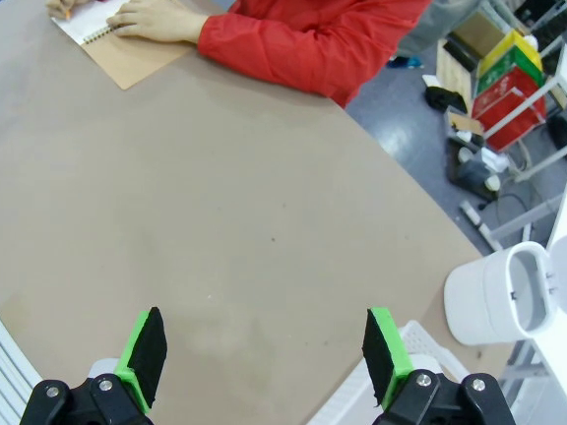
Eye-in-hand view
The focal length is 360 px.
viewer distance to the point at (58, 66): 0.47 m
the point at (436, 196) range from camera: 1.73 m
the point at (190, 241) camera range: 0.44 m
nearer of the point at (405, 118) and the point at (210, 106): the point at (210, 106)
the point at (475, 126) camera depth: 1.91 m
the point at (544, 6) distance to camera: 2.03 m
